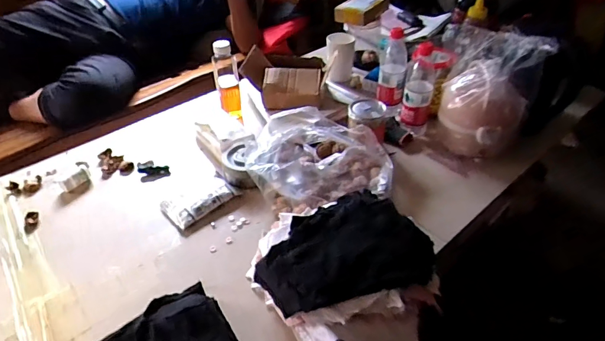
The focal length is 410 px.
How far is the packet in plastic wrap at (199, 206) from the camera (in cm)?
82.8
